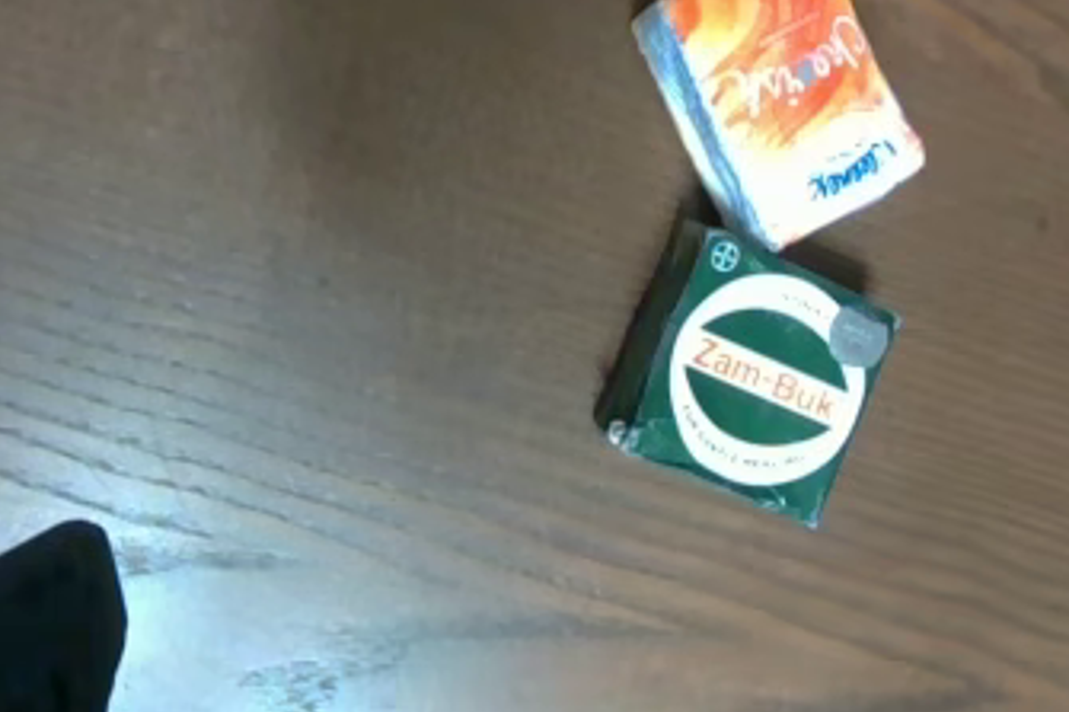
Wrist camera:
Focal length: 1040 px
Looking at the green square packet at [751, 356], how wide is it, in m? Maybe 0.065 m.
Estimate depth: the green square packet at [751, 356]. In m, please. Looks like 0.269 m.
